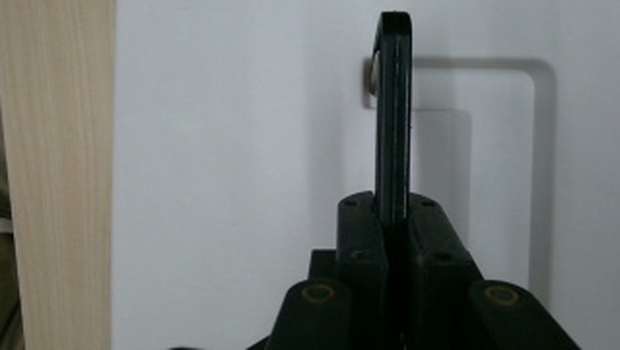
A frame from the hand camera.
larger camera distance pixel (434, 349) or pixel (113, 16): Pixel (113, 16)
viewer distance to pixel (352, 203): 0.116 metres
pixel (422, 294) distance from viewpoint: 0.076 metres
